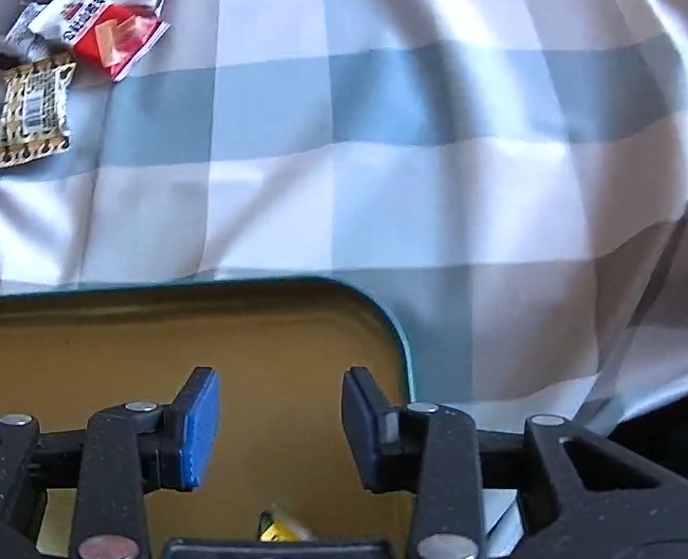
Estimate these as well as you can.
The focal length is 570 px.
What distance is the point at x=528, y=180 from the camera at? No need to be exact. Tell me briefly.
28 cm, roughly.
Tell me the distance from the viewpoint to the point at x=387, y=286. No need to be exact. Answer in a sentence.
I'd estimate 27 cm.
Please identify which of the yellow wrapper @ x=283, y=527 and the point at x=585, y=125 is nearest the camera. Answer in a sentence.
The yellow wrapper @ x=283, y=527 is in front.
